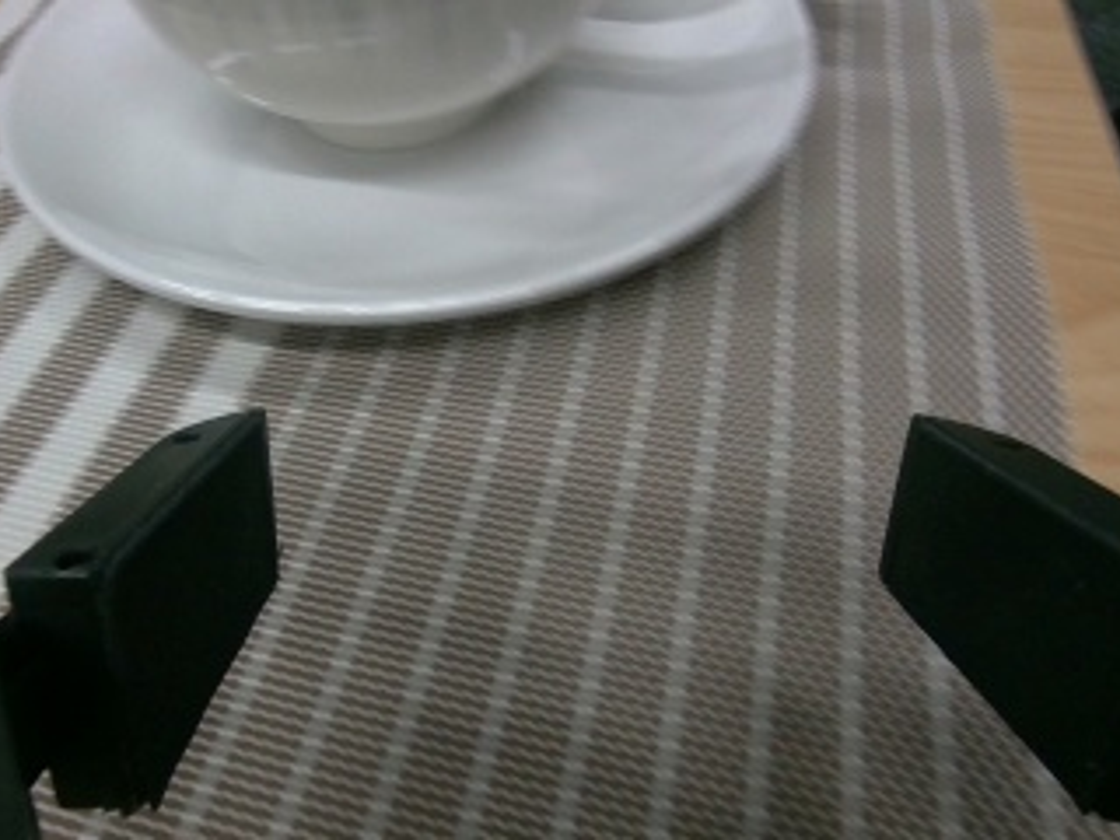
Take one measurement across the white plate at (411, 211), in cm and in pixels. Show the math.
Physical size ~ 16.8 cm
Opposite edges: (5, 162), (778, 162)
Apparent size = 778 - 5 = 773 px
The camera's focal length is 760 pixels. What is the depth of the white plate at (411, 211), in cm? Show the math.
Depth = focal length * physical size / apparent size = 760 * 16.8 / 773 = 16.5 cm
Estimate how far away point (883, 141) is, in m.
0.187
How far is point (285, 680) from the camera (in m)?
0.118
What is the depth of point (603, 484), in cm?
13.5
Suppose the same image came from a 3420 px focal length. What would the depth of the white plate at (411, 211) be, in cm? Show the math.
Depth = focal length * physical size / apparent size = 3420 * 16.8 / 773 = 74.3 cm
